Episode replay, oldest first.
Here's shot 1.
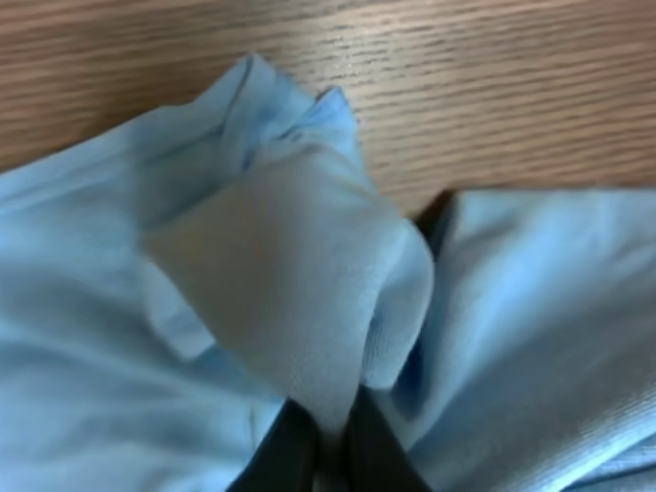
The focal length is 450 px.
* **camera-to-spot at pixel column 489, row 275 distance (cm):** 18.3
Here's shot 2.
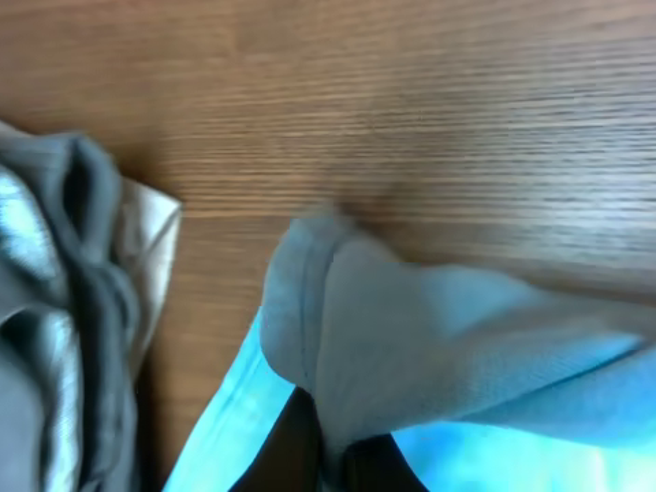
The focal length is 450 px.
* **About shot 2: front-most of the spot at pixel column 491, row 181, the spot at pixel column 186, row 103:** spot at pixel column 491, row 181
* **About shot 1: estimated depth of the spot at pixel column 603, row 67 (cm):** 17.6
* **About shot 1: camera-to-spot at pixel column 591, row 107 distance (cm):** 18.0
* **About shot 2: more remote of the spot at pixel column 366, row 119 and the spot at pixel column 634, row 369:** spot at pixel column 366, row 119
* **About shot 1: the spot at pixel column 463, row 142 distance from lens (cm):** 17.8
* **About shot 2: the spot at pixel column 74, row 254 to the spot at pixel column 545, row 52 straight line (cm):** 21.7
